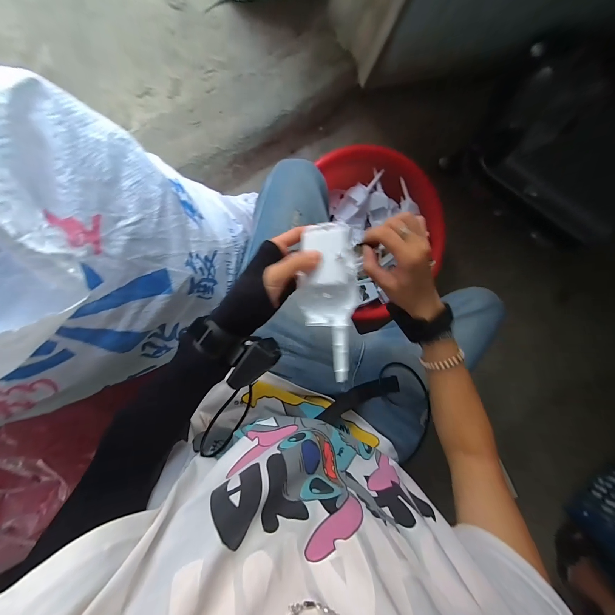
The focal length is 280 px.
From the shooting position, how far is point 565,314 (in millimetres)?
1183

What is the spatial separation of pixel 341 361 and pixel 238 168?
68.3 centimetres

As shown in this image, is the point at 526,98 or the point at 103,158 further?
the point at 526,98

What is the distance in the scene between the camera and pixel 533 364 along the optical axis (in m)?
1.300

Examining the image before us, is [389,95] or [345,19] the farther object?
[389,95]

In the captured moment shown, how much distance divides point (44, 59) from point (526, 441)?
2.162 meters

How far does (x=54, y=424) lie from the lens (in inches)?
18.15

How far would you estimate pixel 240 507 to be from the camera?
7.95 inches

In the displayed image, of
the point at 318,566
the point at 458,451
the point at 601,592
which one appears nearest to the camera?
the point at 318,566

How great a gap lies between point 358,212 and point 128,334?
2.071ft

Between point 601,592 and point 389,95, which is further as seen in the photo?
point 601,592

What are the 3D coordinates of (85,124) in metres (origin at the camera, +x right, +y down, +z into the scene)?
(-0.189, -0.156, 0.234)

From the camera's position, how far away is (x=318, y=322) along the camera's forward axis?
0.981 feet

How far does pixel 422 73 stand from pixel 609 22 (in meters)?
0.403

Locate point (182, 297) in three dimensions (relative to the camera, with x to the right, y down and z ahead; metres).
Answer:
(-0.162, -0.013, 0.358)

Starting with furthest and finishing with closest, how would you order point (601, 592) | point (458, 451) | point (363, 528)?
point (601, 592)
point (458, 451)
point (363, 528)

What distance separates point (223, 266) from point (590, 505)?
158.1 centimetres

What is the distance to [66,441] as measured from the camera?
0.481m

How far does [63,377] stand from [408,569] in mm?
354

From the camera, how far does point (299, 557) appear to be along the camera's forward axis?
7.77 inches

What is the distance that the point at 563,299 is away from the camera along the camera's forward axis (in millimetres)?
1163

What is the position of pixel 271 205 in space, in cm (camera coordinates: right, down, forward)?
(-5.9, -16.8, 45.5)

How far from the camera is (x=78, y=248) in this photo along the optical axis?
232mm
